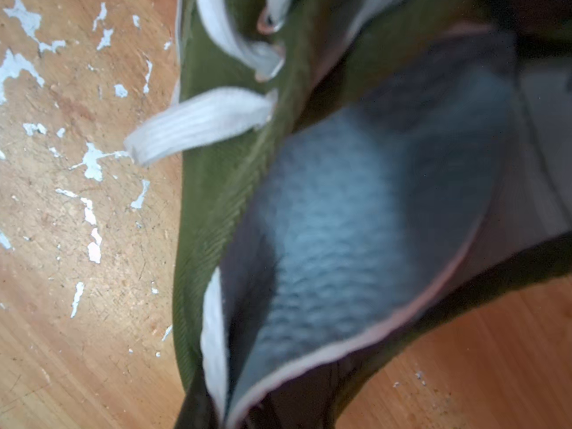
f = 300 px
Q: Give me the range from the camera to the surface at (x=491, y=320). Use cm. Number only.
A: 20.4
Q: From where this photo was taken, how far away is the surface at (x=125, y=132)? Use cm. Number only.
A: 13.0
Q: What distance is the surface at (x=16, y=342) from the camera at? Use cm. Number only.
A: 13.4
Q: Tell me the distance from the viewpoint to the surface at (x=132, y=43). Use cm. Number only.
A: 12.4
